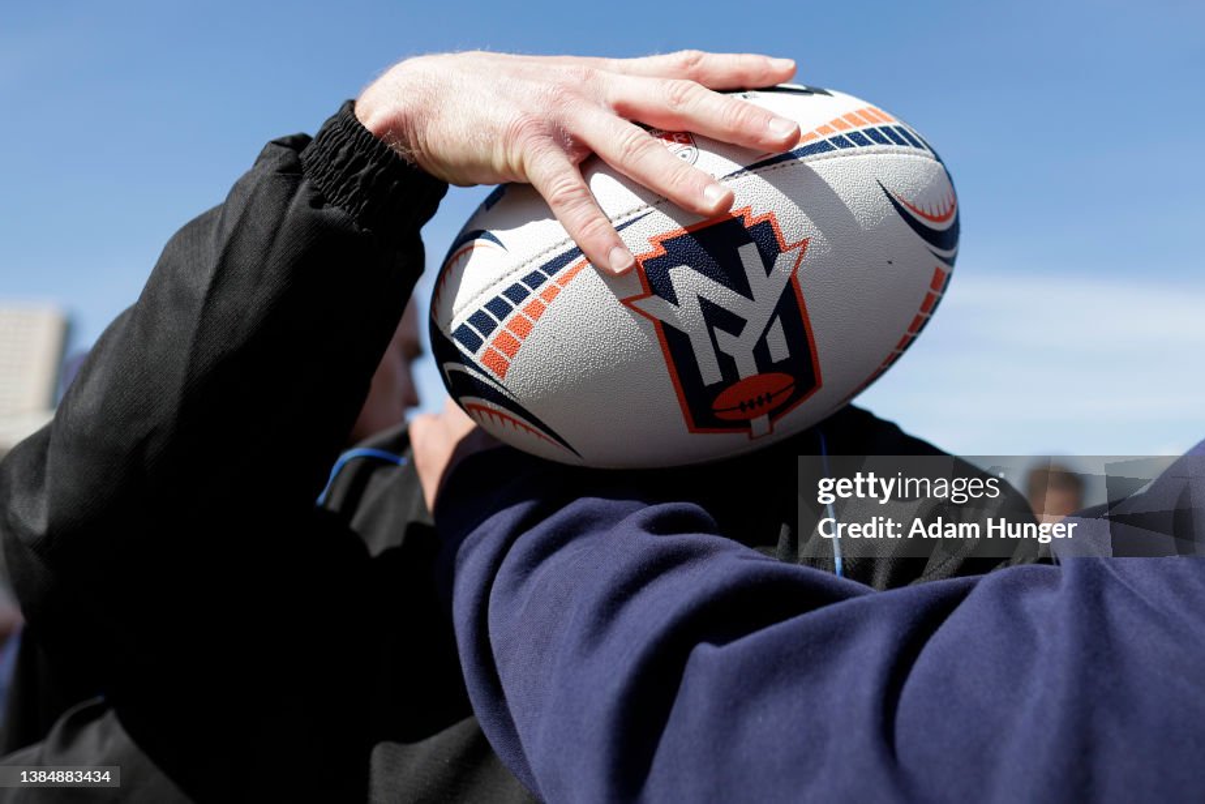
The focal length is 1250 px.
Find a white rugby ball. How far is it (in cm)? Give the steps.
Location: (703, 294)
Edge pixels: (446, 386), (955, 205)
Span in the image = √((955 − 446)² + (386 − 205)²) = 540 px
Real span ≈ 28.0 cm
Depth = focal length × real span / span in the image = 1250 × 28.0 / 540 = 64.8 cm
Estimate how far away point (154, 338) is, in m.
0.606
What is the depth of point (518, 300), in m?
0.639
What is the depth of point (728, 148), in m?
0.646
